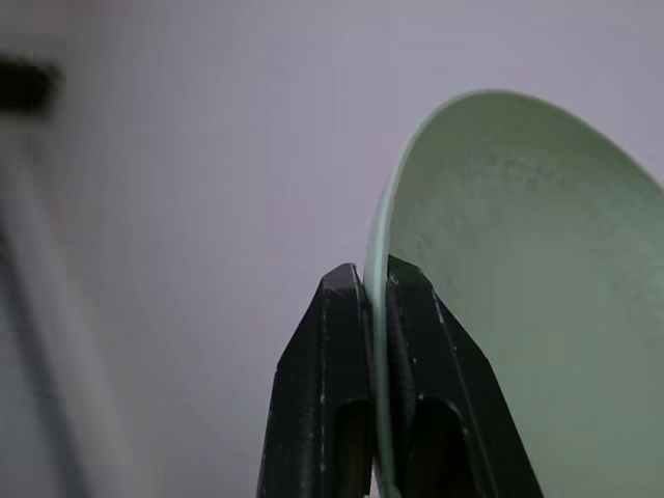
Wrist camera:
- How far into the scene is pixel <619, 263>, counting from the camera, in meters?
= 0.184
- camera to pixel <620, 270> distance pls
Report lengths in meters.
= 0.184
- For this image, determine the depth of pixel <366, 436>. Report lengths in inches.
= 2.4
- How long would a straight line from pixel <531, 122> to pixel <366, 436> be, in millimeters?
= 136
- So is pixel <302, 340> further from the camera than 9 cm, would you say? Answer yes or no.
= No.
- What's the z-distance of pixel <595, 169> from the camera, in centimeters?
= 17.7
